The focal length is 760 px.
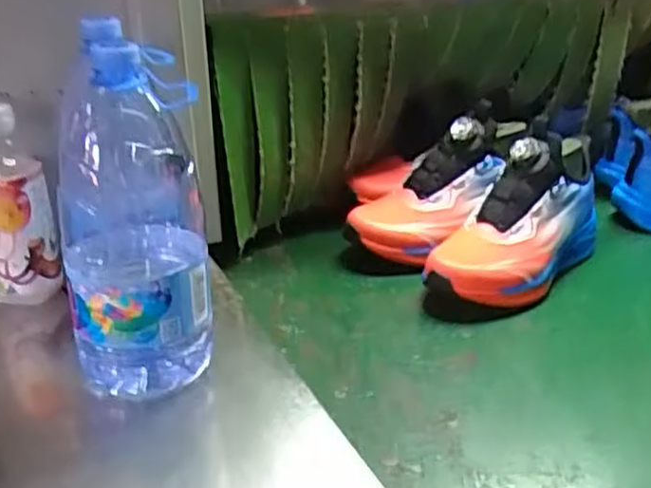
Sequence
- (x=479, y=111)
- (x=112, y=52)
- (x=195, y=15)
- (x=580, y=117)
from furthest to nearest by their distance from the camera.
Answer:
(x=580, y=117)
(x=479, y=111)
(x=195, y=15)
(x=112, y=52)

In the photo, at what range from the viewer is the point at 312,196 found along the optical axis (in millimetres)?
923

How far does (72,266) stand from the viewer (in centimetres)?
52.7

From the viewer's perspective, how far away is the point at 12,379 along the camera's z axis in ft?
2.12

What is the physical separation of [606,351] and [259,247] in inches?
15.10

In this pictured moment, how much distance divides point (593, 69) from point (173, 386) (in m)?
0.69

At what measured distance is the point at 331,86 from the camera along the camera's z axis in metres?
0.81

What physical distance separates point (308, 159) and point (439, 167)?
15.0 centimetres

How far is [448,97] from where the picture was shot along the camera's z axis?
3.143 feet

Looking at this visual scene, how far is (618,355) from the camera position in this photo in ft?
2.11

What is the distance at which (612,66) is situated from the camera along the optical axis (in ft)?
3.15

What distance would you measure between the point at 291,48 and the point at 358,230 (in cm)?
19.5

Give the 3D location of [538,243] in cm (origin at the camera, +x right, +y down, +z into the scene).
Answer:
(20.8, 0.0, 74.2)

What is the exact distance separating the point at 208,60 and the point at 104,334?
30.3 centimetres

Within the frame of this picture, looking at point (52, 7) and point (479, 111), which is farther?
point (479, 111)

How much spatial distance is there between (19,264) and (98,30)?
0.21m

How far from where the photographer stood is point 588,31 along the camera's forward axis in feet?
3.04

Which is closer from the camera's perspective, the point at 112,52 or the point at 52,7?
the point at 112,52

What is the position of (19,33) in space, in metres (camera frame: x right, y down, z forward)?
(-0.252, -0.173, 0.637)

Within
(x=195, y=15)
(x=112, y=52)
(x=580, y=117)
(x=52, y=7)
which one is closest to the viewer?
(x=112, y=52)

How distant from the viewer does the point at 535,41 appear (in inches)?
36.50

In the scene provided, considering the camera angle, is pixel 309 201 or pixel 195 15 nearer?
pixel 195 15

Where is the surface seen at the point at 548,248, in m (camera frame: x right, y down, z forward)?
(0.223, 0.005, 0.756)
